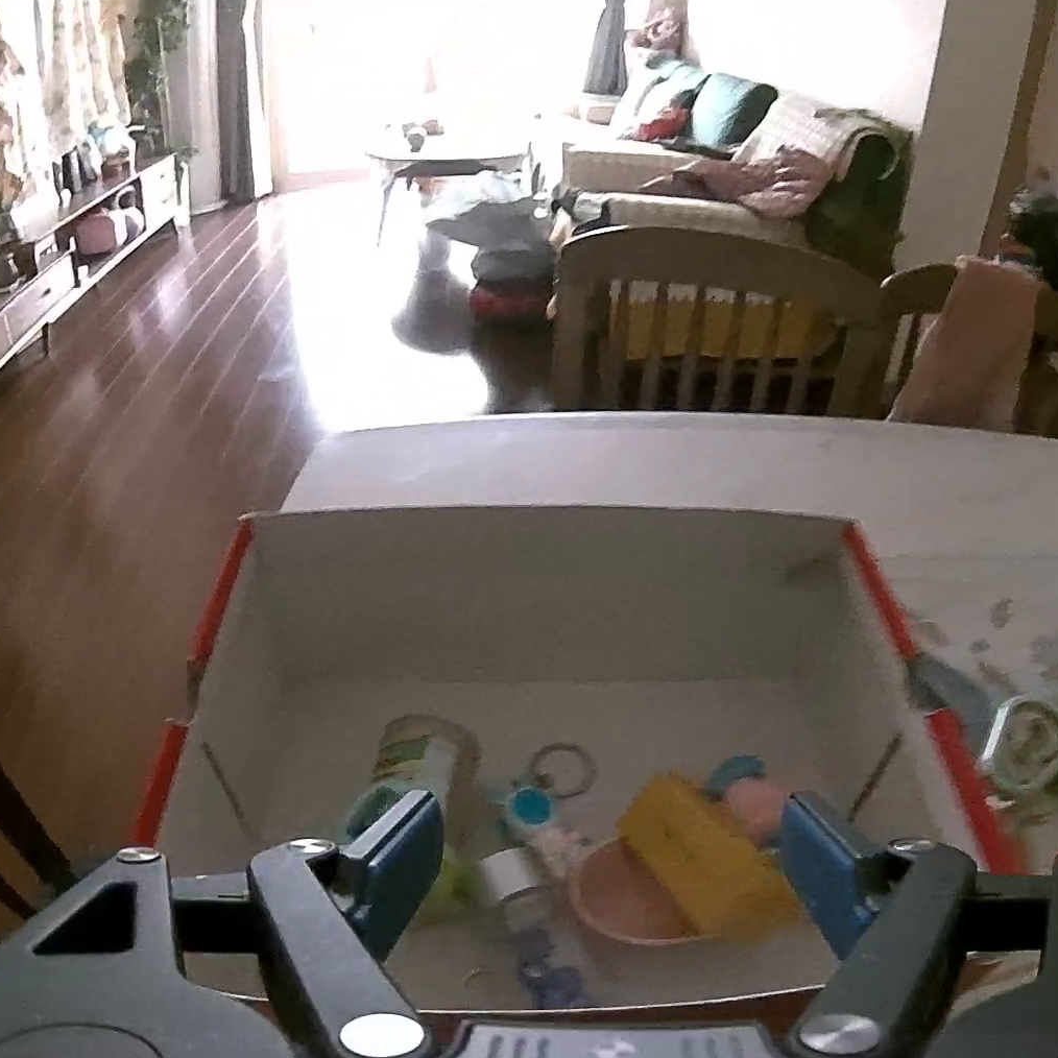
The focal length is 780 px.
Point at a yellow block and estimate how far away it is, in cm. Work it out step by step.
Pixel: (687, 839)
Edges: (669, 892), (740, 833)
Span in the image = √((740 - 669)² + (892 - 833)²) = 92 px
Actual span ≈ 3.6 cm
Depth = focal length · actual span / span in the image = 780 · 3.6 / 92 = 30.5 cm
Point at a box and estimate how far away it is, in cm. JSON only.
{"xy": [647, 636], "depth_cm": 39.1}
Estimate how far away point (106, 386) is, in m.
2.171
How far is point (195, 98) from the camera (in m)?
3.155
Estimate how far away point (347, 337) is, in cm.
247.1
